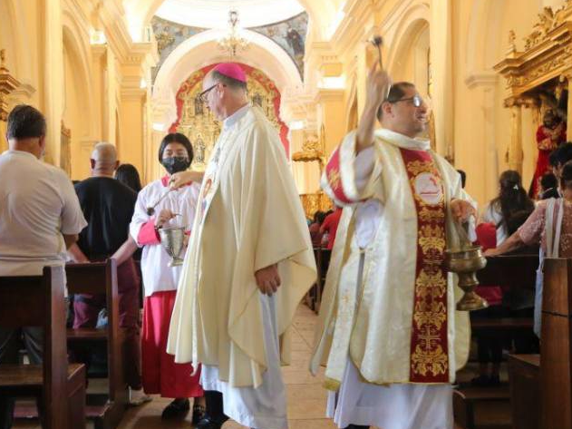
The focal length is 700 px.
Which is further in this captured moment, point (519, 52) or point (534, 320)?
point (519, 52)

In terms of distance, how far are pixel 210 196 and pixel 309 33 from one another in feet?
72.6

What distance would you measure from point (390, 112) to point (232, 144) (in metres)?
0.80

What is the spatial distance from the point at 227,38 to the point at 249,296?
75.0ft

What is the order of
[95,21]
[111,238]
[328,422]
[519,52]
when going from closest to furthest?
[328,422]
[111,238]
[519,52]
[95,21]

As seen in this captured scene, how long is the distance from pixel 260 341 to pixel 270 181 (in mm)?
776

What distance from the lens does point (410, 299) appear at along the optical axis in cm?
311

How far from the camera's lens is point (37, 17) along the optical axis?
1110 cm

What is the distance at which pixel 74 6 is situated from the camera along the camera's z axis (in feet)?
45.5

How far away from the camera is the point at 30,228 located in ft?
11.2

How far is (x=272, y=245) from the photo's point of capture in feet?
11.1

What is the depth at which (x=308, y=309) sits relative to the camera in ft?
36.1

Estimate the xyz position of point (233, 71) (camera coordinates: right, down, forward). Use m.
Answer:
(-0.28, -0.76, 3.77)

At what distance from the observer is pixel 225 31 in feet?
94.1

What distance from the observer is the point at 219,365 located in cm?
344

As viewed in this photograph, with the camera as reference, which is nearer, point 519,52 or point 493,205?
point 493,205

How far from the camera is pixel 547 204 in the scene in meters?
4.23

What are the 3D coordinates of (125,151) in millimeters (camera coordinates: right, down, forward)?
(-4906, -1934, 21219)

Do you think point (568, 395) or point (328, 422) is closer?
point (568, 395)

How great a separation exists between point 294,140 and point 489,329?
2339 cm

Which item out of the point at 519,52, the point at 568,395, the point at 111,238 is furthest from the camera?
the point at 519,52

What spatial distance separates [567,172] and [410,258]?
61.1 inches

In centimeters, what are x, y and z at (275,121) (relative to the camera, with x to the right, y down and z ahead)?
(-52, -413, 3144)
